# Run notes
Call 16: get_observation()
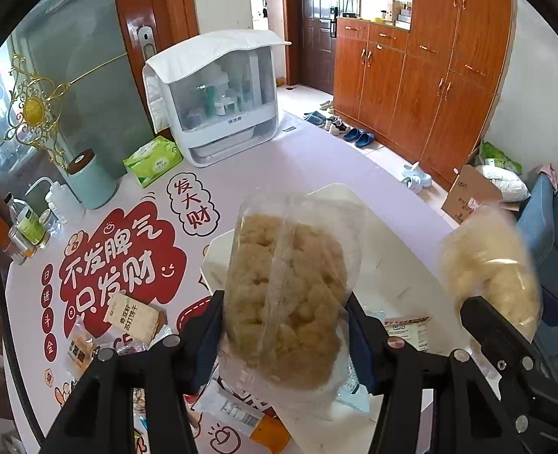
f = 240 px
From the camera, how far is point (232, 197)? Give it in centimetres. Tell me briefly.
About 47.4cm from the camera.

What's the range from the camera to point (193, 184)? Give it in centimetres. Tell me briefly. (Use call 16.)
Roughly 50.6cm.

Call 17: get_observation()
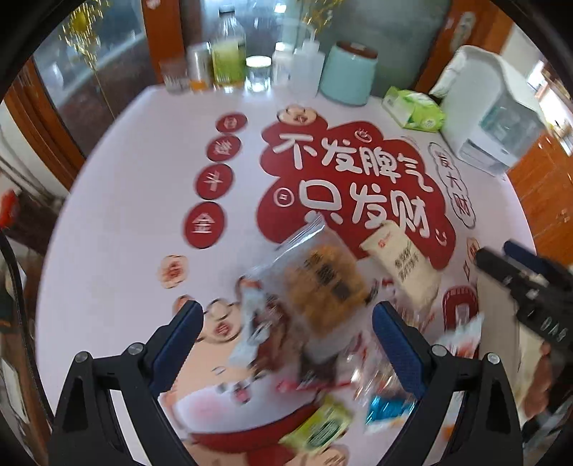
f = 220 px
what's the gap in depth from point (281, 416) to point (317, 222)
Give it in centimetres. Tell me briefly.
Approximately 9.0cm.

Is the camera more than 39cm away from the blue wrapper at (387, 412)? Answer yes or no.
No

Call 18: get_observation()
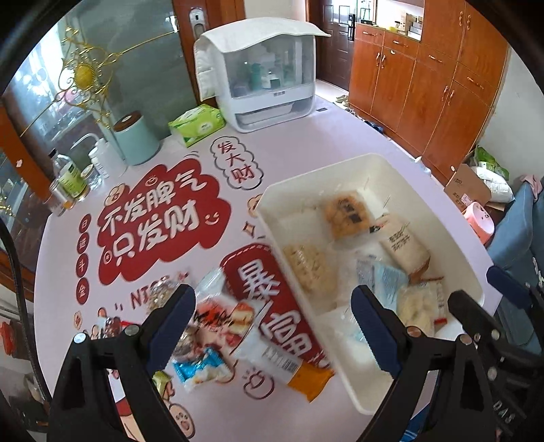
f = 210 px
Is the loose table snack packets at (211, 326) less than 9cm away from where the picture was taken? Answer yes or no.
No

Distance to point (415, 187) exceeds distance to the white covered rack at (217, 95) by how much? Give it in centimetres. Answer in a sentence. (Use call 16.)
Point (415, 187) is 100.4cm farther back.

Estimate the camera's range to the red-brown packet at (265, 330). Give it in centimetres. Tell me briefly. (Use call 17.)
Looks like 20.0cm.

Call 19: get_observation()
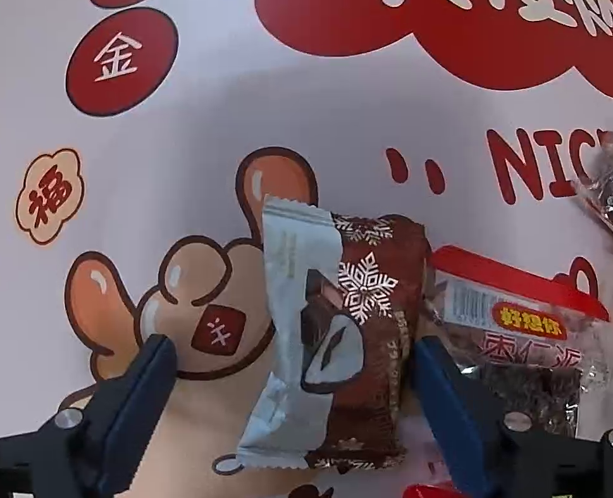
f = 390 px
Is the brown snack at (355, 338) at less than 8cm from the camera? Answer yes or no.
No

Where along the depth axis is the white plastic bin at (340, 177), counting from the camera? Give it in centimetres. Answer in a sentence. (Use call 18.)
I'd say 33.2cm.

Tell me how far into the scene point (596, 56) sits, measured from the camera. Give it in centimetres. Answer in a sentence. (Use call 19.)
I'd say 15.9cm.

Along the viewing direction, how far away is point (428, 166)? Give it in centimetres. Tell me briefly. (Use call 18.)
138.1cm from the camera.

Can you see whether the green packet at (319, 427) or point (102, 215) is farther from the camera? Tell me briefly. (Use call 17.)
Point (102, 215), by depth.

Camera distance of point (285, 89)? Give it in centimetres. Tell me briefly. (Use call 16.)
277.3cm or so.

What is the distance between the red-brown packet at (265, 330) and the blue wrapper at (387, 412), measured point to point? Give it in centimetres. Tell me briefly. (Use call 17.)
17.0cm

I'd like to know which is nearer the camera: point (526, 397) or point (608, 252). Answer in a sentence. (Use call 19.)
Point (526, 397) is closer.

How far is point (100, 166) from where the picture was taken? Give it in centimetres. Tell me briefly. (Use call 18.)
Maybe 43.7cm.

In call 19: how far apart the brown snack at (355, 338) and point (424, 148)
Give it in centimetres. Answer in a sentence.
That's roughly 7.7cm.

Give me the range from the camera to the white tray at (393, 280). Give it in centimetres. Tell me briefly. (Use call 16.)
Depth: 32.4cm.

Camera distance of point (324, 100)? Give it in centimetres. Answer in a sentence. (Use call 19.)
Its depth is about 14.1cm.

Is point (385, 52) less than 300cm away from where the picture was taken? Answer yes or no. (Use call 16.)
Yes

